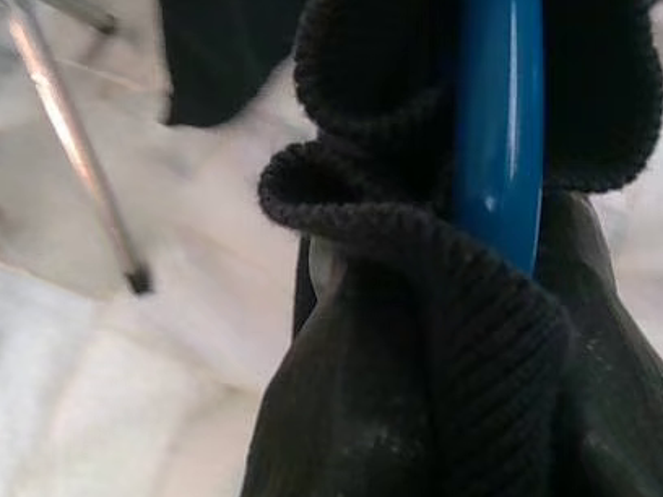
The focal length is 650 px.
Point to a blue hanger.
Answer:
(504, 88)

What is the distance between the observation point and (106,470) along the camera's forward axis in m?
0.72

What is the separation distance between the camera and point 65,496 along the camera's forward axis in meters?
0.72

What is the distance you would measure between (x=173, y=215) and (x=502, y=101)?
2.614 feet

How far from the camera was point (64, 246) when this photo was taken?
2.739 ft

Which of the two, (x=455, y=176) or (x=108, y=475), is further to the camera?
(x=108, y=475)

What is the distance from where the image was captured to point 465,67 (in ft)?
0.21

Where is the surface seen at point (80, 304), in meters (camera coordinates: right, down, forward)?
(-0.290, 0.064, 0.802)

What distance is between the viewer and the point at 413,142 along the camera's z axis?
0.07 m

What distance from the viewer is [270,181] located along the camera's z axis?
0.08 meters

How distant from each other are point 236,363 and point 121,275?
18.4cm

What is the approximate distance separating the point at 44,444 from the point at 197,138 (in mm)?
393

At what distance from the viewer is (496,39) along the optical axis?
6.3cm

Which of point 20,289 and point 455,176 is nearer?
point 455,176

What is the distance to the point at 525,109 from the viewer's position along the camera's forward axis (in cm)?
6.3

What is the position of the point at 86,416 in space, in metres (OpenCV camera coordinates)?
(-0.260, 0.180, 0.747)

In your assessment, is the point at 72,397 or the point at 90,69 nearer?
the point at 72,397
